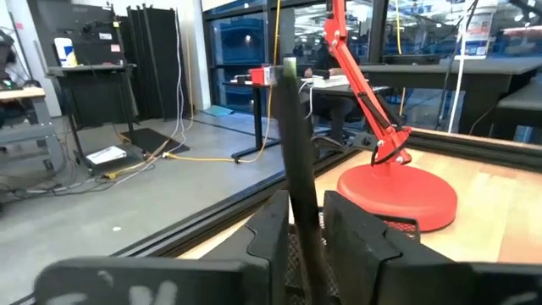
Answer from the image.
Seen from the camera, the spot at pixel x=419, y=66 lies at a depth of eighty-seven centimetres.
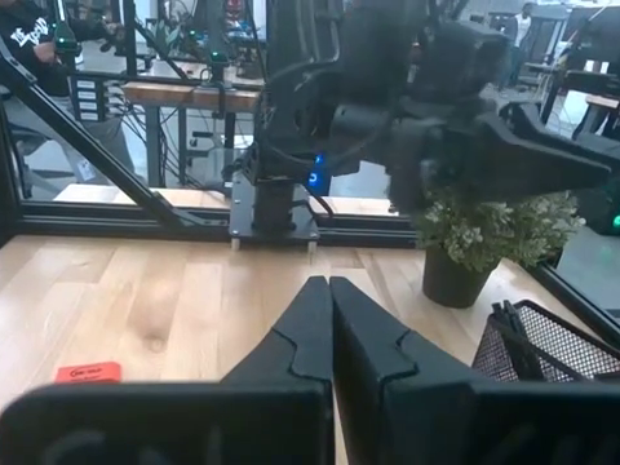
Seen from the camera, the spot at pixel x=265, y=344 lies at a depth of seven centimetres.
